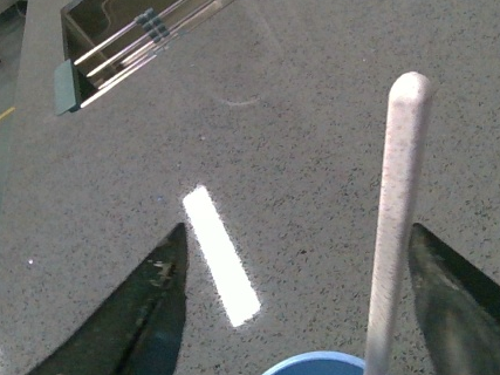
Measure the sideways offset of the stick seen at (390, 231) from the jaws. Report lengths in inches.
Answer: 0.8 right
